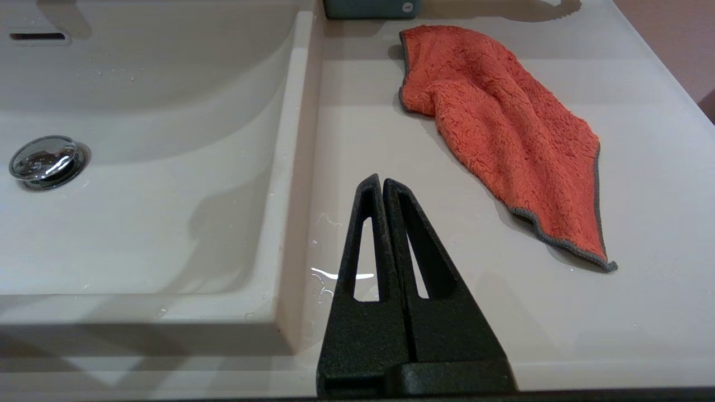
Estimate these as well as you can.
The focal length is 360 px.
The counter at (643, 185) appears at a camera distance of 0.282 m.
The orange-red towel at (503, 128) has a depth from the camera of 0.304 m.
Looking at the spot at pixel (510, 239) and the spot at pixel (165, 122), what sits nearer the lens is the spot at pixel (510, 239).
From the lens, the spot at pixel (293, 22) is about 0.350 m away.
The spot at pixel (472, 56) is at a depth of 0.338 m.
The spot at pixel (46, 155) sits 0.374 m from the camera.
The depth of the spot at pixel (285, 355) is 0.224 m.
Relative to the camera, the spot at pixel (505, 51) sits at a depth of 0.346 m.
